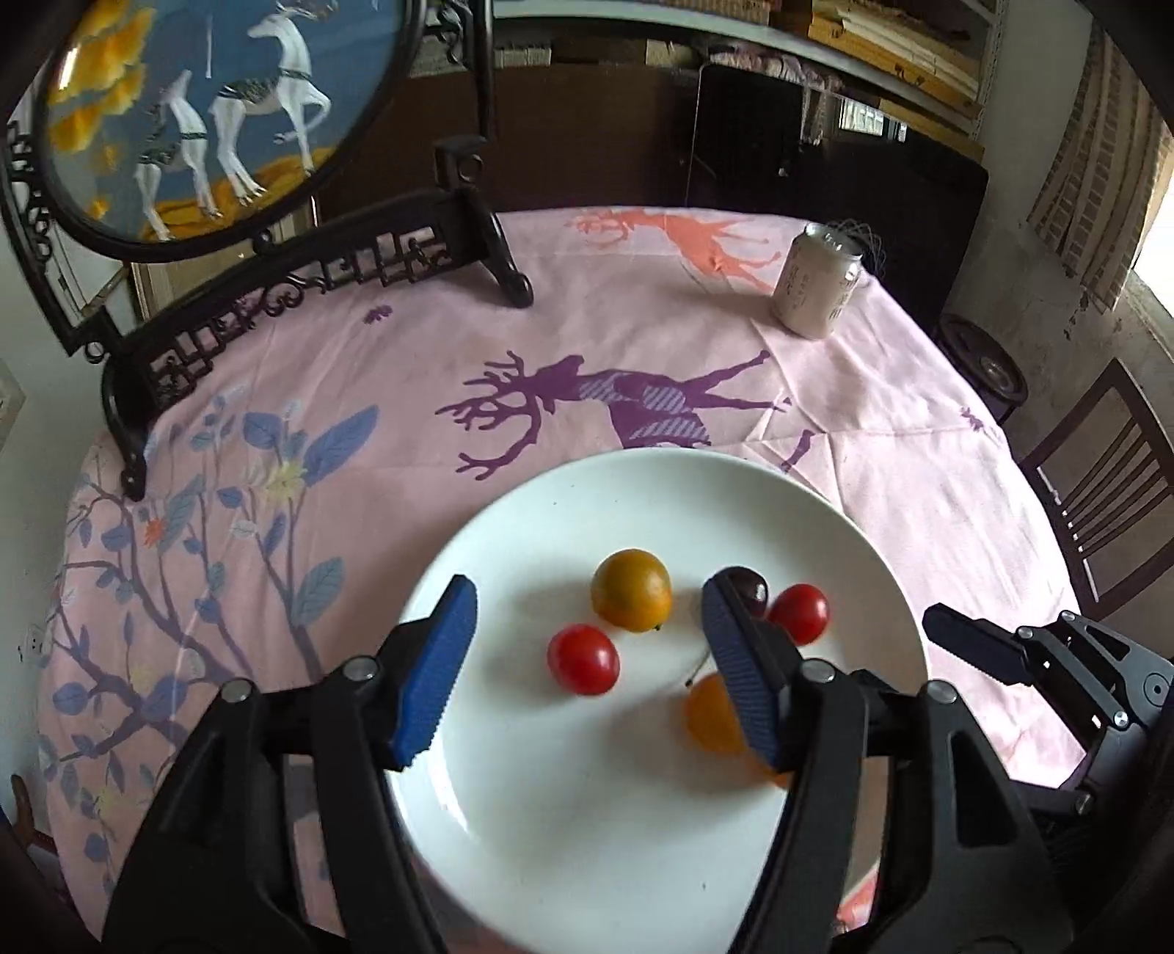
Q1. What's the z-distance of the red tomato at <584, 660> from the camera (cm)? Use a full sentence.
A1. Relative to the camera, the red tomato at <584, 660> sits at a depth of 16.8 cm.

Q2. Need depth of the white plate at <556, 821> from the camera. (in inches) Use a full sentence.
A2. The distance between the lens and the white plate at <556, 821> is 5.8 in.

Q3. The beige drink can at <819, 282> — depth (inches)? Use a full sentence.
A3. In this image, the depth of the beige drink can at <819, 282> is roughly 12.1 in.

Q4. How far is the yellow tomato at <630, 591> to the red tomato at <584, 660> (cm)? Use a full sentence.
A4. The estimated distance from the red tomato at <584, 660> to the yellow tomato at <630, 591> is 3.4 cm.

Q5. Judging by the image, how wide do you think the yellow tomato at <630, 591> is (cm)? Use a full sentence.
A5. The width across the yellow tomato at <630, 591> works out to 3.5 cm.

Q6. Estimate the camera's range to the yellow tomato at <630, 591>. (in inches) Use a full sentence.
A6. The yellow tomato at <630, 591> appears at a camera distance of 7.1 in.

